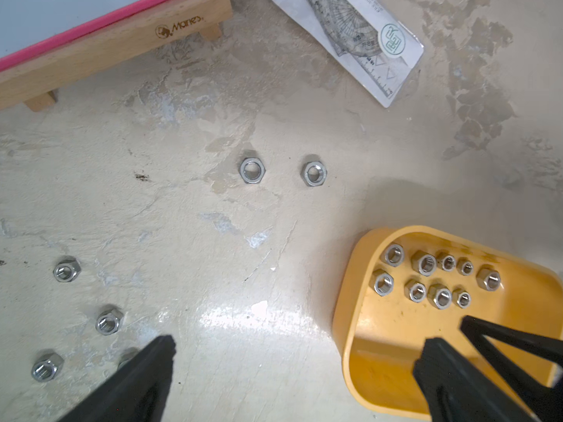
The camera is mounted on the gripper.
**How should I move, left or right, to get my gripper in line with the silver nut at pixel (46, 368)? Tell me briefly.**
That's left.

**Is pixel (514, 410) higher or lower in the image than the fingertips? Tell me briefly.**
In the image, pixel (514, 410) appears lower than the fingertips.

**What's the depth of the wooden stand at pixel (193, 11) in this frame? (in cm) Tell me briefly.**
That's 19.1 centimeters.

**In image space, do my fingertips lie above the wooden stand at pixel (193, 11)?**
No.

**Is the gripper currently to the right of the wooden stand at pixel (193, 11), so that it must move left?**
Yes.

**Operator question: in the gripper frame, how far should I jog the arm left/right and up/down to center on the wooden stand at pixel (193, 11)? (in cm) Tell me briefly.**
It's 8.0 centimeters to the left and 11.9 centimeters up.

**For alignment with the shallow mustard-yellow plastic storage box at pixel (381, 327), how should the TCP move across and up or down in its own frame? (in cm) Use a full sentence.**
Move the gripper 9.1 centimeters to the right and 16.7 centimeters down.

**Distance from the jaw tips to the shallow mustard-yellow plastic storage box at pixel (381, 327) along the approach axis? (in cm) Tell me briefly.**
Estimated 14.3 centimeters.

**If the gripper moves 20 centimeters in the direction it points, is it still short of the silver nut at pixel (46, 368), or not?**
No.

